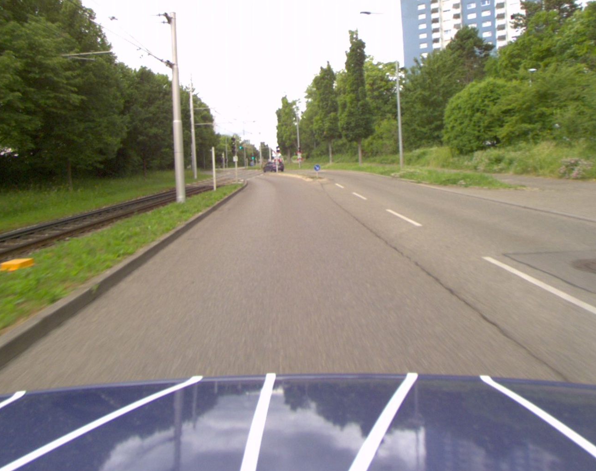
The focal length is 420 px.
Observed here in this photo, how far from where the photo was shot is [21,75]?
18879 millimetres

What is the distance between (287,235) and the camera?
30.6 feet

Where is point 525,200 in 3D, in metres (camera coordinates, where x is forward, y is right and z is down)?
(12.98, 6.73, -1.12)

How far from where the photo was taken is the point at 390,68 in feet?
163

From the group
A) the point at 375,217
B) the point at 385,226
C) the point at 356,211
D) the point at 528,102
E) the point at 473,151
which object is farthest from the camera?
the point at 473,151

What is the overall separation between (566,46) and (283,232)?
43.3 meters

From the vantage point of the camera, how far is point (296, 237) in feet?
29.4

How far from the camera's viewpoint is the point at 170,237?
9.02 meters

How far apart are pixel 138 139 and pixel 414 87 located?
26747 mm

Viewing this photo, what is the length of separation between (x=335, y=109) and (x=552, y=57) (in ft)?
72.0

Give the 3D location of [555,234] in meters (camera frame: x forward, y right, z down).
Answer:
(8.56, 4.94, -0.08)

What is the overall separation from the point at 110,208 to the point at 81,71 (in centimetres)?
958

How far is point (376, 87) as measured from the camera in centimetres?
5152

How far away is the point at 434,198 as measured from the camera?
1532 cm

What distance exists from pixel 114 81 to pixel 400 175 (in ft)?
62.5

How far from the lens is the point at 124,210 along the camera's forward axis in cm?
1726

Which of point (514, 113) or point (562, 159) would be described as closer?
point (562, 159)

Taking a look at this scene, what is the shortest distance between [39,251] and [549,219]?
38.5 feet

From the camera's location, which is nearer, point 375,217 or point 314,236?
point 314,236

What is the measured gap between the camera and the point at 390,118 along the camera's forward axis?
49.3 metres

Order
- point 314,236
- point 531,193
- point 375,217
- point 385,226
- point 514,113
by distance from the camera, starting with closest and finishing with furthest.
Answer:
point 314,236, point 385,226, point 375,217, point 531,193, point 514,113

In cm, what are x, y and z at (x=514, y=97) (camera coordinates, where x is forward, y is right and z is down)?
(2398, 1241, -802)
